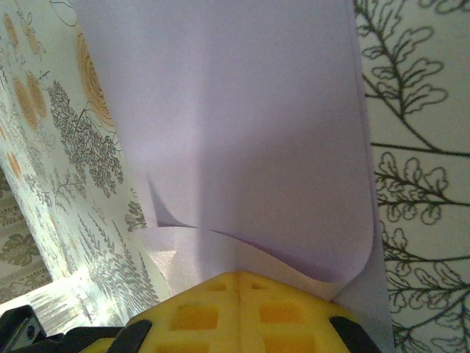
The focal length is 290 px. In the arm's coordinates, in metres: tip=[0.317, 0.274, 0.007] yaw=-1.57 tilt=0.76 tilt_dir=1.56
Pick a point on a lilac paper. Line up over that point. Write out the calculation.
Lilac paper: at (243, 132)
Going straight down, the gripper lands at: (242, 284)
Offset right in the picture ~ 0.001 m
Offset up in the picture ~ 0.052 m
Picture right, in the arm's axes = (cos(yaw), sin(yaw)) = (cos(-1.57), sin(-1.57)) = (0.001, -1.000)
Picture up, in the arm's axes = (-sin(yaw), cos(yaw)) = (1.000, 0.001)
Move = offset right * picture right + offset up * picture up = 0.001 * (0.001, -1.000) + 0.052 * (1.000, 0.001) = (0.052, -0.001) m
Target = tip + move = (0.317, 0.274) + (0.052, -0.001) = (0.369, 0.273) m
Distance to move = sqrt(0.052**2 + (-0.001)**2) = 0.052 m
Already lined up (within 0.02 m)? 0.052 >= 0.02, so no
